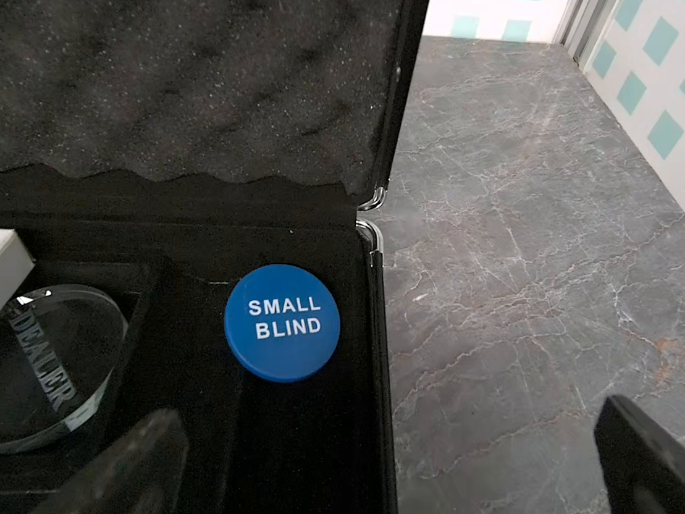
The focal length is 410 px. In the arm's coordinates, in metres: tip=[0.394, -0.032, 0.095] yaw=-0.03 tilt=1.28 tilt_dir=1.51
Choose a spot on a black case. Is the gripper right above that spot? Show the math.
Black case: at (286, 501)
Spot straight below the gripper: (366, 507)
Error right in the picture ≈ -0.026 m
Error up in the picture ≈ 0.002 m
Picture right, in the arm's axes = (cos(yaw), sin(yaw)) = (cos(-0.03), sin(-0.03)) = (1.000, -0.030)
Picture up, in the arm's axes = (-sin(yaw), cos(yaw)) = (0.030, 1.000)
Move = error right * picture right + error up * picture up = -0.026 * (1.000, -0.030) + 0.002 * (0.030, 1.000) = (-0.026, 0.003) m
Goal = tip + move = (0.394, -0.032) + (-0.026, 0.003) = (0.368, -0.029) m
Distance to move = sqrt((-0.026)^2 + 0.003^2) = 0.026 m
Lined up (within 0.02 m)? 0.026 >= 0.02, so no
